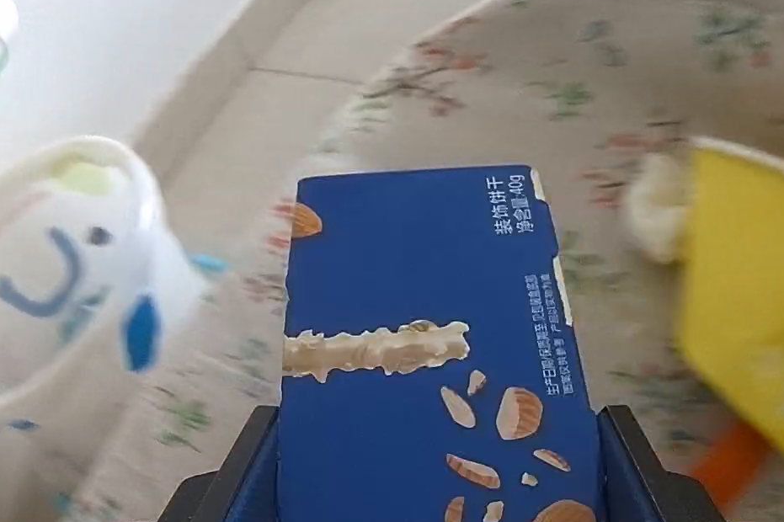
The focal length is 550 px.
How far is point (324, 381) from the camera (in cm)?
10.8
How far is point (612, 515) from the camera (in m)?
0.093
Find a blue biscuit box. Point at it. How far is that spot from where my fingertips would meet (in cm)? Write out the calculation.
Where the fingertips would meet: pixel (446, 398), depth ~ 12.9 cm
Blue biscuit box: pixel (426, 383), depth ~ 10.8 cm
Ahead = object depth - fingertip depth = 10.8 - 12.9 = -2.1 cm
Right of the fingertips ~ -0.4 cm
Down from the fingertips ~ -0.9 cm
Total distance = sqrt(ahead**2 + right**2 + down**2) = sqrt((-2.1)**2 + (-0.4)**2 + (-0.9)**2) = 2.3 cm
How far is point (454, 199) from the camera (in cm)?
13.2
